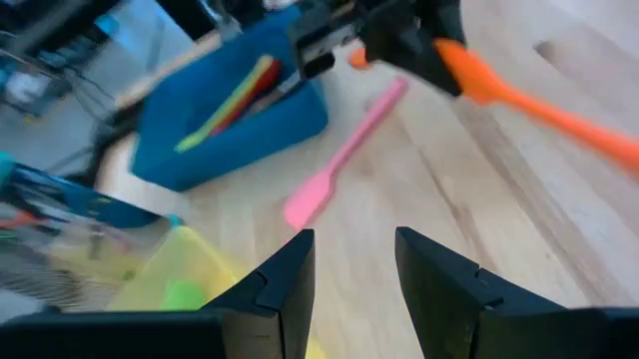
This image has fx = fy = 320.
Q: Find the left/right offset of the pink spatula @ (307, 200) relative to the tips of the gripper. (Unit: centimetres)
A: 2.7 cm left
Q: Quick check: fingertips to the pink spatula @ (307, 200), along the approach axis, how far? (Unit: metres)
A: around 0.212 m
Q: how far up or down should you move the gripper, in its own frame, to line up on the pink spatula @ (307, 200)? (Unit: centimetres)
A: 7.6 cm down
